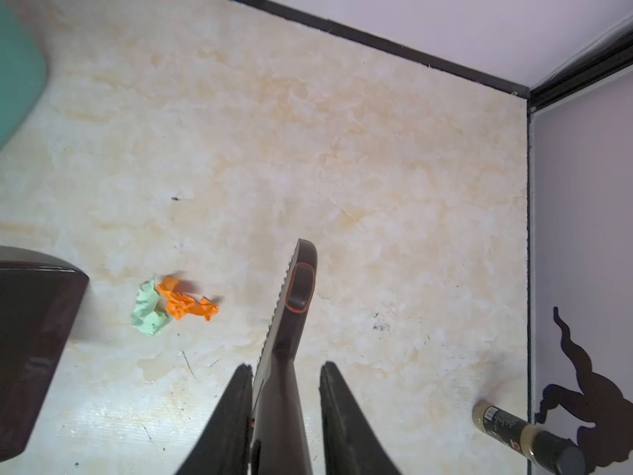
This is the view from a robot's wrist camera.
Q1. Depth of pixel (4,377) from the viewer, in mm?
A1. 214 mm

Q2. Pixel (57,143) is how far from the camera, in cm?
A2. 28.6 cm

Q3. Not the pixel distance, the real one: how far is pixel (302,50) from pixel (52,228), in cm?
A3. 40.7 cm

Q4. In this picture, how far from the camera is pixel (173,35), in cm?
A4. 34.0 cm

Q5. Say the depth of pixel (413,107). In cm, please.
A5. 45.3 cm

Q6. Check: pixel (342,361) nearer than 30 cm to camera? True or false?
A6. false

